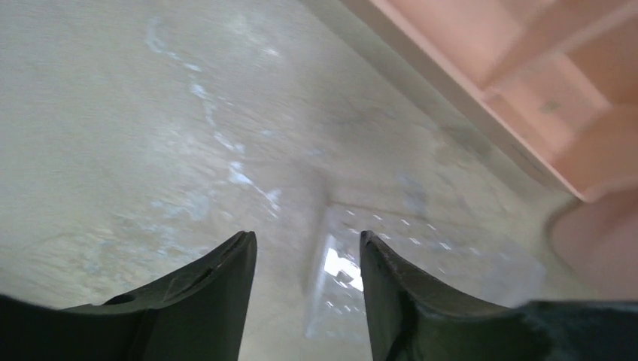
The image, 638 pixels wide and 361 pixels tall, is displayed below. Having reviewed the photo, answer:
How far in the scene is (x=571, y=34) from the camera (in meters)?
0.123

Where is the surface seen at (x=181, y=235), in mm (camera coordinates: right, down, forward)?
(-94, 34, 212)

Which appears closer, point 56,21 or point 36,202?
point 56,21

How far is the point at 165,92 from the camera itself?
0.184 metres

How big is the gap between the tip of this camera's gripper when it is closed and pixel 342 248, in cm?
7.6

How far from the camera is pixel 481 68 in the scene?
0.516 ft

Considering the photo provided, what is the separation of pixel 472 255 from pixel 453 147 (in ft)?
0.264

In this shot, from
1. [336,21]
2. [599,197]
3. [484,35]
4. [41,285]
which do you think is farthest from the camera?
[41,285]

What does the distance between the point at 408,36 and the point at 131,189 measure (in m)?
0.182

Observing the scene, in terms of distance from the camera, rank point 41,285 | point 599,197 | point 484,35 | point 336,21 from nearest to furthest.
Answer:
1. point 484,35
2. point 336,21
3. point 599,197
4. point 41,285

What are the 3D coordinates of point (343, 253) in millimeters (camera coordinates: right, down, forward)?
(13, 47, 220)

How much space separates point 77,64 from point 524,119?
260 mm

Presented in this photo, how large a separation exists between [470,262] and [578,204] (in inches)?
3.07

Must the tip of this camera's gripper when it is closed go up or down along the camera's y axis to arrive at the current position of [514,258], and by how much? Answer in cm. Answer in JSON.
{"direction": "down", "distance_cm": 2.8}

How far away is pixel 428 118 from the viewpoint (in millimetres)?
193

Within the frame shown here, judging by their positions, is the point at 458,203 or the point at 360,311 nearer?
the point at 458,203

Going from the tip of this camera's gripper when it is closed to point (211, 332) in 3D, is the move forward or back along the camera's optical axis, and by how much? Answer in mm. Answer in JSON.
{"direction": "back", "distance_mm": 57}

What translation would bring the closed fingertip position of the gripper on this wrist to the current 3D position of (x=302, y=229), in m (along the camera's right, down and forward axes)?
(-0.006, 0.005, 0.065)

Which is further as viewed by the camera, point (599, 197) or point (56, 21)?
point (599, 197)

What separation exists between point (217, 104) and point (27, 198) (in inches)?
5.37

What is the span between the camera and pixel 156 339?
6.1cm

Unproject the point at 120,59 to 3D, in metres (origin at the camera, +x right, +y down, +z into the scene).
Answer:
(-0.113, -0.069, 0.177)

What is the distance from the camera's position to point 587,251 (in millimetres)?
181

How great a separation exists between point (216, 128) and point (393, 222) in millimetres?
127

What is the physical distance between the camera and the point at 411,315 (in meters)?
0.066

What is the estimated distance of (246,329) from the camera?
9.38 inches

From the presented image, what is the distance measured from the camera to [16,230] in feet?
0.678
